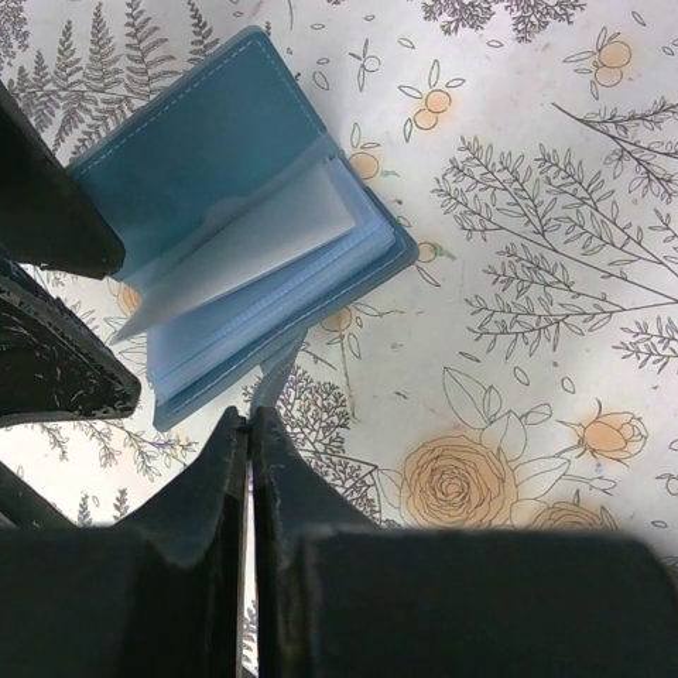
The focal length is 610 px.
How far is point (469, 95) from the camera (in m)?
0.23
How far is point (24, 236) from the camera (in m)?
0.20
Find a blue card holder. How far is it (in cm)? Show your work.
Pixel: (225, 140)
Opposite edges: (134, 116), (292, 345)
Size in the image = √((292 − 134)² + (345 − 116)²) = 278 px
Physical size ≈ 9.3 cm
Distance = focal length × physical size ÷ size in the image = 610 × 9.3 ÷ 278 = 20.4 cm
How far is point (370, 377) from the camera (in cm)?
23.5
